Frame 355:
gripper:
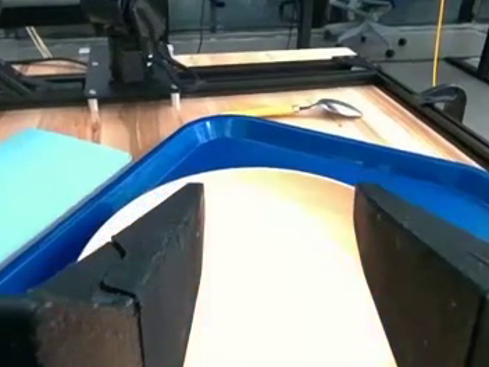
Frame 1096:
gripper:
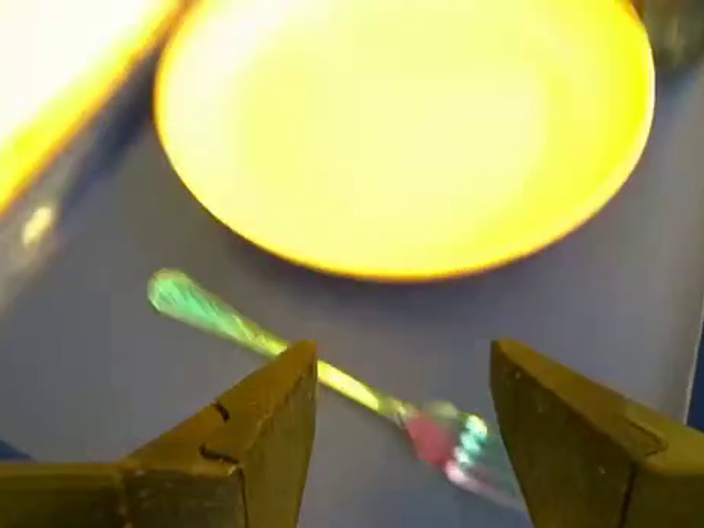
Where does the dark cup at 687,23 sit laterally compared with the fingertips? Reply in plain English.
The lateral shift required before the jaws line up with the dark cup at 687,23 is 6.4 inches to the right.
